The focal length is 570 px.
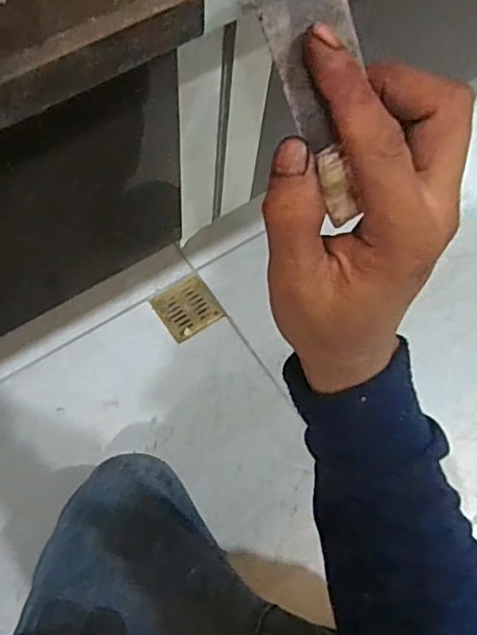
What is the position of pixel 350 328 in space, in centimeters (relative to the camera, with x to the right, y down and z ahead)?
(4.7, 0.4, 25.0)

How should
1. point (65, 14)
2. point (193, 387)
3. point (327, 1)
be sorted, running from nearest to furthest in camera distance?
point (65, 14), point (327, 1), point (193, 387)

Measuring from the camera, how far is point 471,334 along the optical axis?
1.041 meters

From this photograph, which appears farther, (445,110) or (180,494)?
(180,494)

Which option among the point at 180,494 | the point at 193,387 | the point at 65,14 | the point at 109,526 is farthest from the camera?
the point at 193,387

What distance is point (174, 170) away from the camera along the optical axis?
31.9 centimetres

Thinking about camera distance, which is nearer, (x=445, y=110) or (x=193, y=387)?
(x=445, y=110)

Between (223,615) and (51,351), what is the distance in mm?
596

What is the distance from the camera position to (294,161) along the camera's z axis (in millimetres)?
220

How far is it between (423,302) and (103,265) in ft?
2.641

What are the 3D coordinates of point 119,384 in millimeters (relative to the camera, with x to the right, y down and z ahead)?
(-208, 117, 972)

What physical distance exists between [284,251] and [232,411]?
74.4 cm

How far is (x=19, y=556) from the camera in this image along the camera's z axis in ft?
2.799

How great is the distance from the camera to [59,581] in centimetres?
56.9

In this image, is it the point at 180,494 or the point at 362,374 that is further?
the point at 180,494

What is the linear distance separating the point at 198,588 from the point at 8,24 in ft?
1.685

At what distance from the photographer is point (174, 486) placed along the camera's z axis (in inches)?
27.10

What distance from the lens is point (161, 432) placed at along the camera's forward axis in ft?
3.103

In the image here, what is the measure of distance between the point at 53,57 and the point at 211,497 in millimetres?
823

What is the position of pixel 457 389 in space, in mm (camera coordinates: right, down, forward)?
(362, 119, 989)

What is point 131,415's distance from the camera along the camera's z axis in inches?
37.48

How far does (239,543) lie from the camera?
911mm

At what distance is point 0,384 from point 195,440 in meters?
0.345
